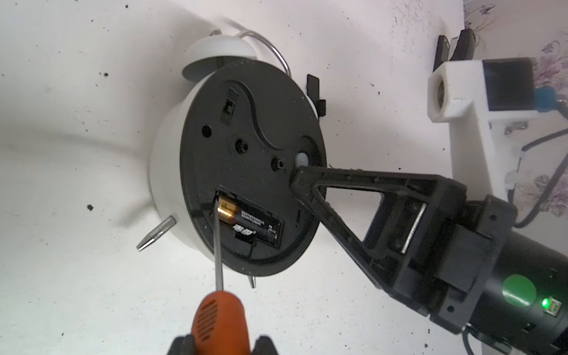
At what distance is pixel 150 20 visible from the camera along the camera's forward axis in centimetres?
20.1

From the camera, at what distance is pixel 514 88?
20.5 cm

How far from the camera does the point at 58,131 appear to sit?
158 millimetres

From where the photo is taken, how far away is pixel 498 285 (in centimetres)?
18.8

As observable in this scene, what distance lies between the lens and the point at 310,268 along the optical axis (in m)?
0.31

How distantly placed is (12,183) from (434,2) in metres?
0.66

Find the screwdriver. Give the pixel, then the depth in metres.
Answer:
(214, 317), 0.087 metres

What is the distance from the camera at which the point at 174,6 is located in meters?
0.22

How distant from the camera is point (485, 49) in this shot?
77.8cm

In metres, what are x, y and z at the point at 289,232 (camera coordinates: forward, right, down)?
(0.209, 0.002, 0.031)

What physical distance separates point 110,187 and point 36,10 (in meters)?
0.10

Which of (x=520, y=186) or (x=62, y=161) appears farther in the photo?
(x=520, y=186)

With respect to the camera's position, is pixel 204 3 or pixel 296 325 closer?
pixel 204 3

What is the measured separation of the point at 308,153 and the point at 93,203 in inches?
5.20

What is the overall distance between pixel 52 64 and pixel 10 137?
42 millimetres

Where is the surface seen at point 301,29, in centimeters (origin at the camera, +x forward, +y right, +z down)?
(32.2, 1.5, -13.3)

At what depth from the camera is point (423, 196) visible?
0.590ft
